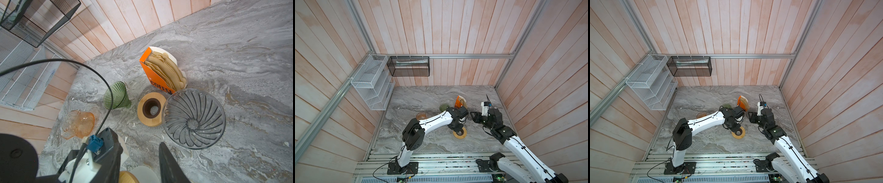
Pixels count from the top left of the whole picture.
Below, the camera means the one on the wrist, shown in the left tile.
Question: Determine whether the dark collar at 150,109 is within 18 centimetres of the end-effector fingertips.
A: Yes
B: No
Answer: B

